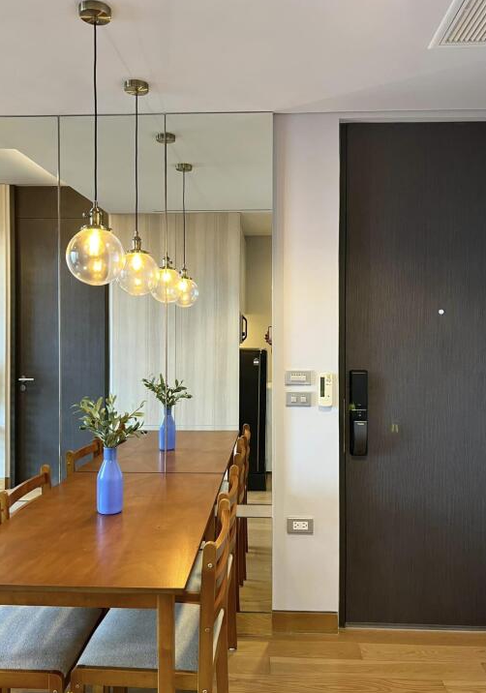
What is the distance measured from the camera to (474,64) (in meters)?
2.21

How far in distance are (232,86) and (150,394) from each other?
5.02 ft

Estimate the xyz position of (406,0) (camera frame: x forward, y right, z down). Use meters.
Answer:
(1.78, 0.53, -1.12)

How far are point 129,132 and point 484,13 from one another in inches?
66.6

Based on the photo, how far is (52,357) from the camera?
9.55ft

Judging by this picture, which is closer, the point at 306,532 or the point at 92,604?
the point at 92,604

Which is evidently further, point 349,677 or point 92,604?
point 349,677

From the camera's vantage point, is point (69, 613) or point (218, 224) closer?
point (69, 613)

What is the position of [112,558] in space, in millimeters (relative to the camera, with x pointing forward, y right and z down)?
(1576, -370, 603)

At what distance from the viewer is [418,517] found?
109 inches

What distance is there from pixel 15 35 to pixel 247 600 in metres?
2.70

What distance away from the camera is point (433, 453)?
9.09 ft

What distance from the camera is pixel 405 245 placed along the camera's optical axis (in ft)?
9.11

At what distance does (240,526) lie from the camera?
2.80 meters

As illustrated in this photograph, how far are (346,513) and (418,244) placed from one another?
1.40 m

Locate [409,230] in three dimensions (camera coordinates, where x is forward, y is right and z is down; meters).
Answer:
(2.78, 0.83, -0.58)

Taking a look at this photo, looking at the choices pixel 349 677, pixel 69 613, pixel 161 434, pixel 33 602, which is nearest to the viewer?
pixel 33 602

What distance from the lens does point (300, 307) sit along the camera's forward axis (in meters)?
2.76

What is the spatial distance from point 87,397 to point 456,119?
2344mm

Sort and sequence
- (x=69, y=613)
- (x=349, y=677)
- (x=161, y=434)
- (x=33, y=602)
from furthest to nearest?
1. (x=161, y=434)
2. (x=349, y=677)
3. (x=69, y=613)
4. (x=33, y=602)

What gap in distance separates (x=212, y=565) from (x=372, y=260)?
5.87ft

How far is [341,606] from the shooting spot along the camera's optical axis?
2.79 m

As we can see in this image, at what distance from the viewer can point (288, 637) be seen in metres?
2.69
